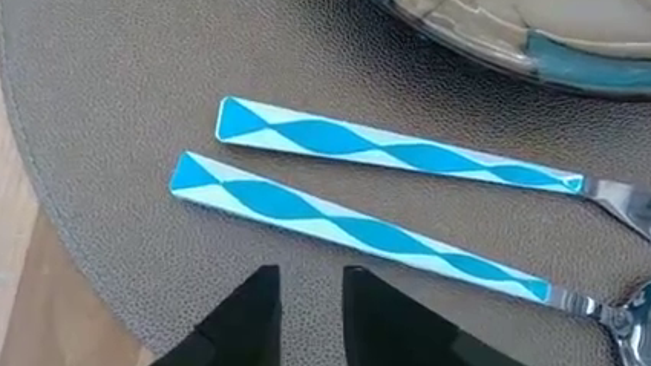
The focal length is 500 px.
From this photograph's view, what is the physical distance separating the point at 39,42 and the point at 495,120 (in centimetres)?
16.2

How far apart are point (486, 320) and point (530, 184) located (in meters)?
0.047

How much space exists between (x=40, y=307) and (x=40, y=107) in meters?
0.067

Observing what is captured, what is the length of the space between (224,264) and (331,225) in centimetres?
3.7

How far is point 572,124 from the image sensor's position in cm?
18.2

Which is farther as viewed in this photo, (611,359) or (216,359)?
(611,359)

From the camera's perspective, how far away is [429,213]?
0.169 metres

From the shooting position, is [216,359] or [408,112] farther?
[408,112]

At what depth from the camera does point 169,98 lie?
0.549ft

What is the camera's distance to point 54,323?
0.484 feet

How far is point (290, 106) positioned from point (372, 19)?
0.145 ft

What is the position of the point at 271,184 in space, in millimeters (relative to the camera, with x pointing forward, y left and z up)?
(162, 18, -1)

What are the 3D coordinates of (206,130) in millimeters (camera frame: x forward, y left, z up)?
(166, 41, 18)

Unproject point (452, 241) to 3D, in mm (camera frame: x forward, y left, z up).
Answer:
(168, -41, -19)

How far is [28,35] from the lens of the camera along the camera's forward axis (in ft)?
0.547

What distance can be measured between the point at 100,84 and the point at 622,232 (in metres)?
0.183

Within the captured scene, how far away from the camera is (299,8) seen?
0.591 feet

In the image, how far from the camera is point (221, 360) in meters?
0.062

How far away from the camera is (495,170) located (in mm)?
172

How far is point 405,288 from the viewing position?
0.163 metres

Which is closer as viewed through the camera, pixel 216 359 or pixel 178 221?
pixel 216 359
